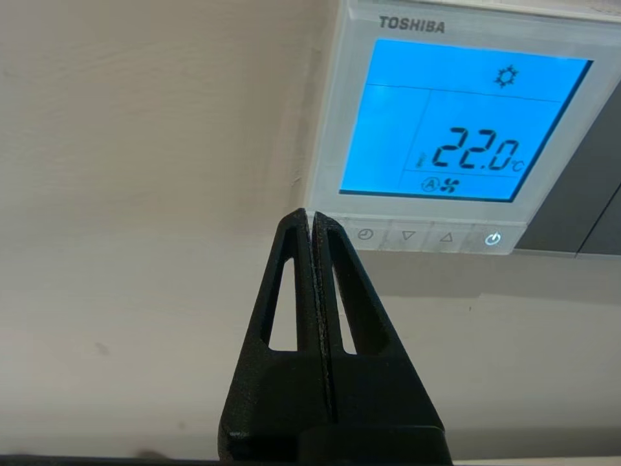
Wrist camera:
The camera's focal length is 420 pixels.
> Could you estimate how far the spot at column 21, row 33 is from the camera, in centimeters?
11.1
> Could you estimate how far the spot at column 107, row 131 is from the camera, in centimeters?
13.2
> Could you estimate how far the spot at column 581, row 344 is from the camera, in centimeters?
24.9
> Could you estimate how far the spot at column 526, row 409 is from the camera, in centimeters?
29.5
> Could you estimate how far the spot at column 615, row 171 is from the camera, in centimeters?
15.2
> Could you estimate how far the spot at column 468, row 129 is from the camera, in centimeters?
13.2
